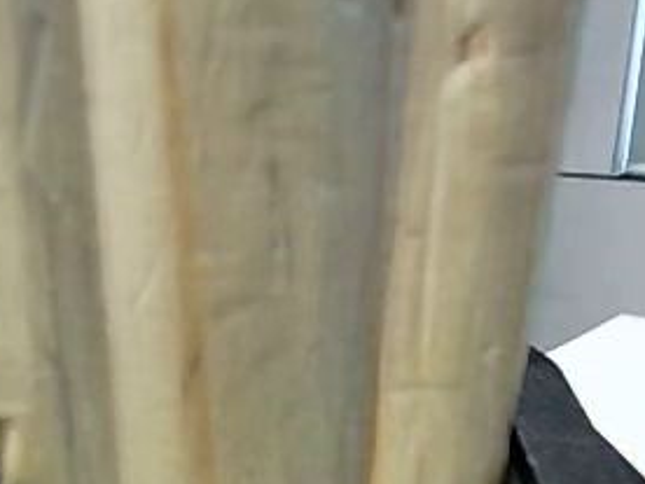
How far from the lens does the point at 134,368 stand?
0.187ft

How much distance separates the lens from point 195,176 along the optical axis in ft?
0.179

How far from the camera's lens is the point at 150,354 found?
0.056 m

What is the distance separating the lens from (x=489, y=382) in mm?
62

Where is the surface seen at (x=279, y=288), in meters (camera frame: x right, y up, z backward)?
(-0.004, -0.004, -0.058)

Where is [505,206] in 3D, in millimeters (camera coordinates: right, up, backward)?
(15, 3, -59)

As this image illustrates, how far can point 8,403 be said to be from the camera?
2.29 inches

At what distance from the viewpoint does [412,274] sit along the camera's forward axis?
5.9 centimetres

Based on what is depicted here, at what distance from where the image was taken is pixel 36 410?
5.8 cm

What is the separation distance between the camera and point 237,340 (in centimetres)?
5.8

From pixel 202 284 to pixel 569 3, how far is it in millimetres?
36

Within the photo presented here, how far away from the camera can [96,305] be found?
0.056 metres

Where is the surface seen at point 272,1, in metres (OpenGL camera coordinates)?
(-0.004, 0.017, -0.051)
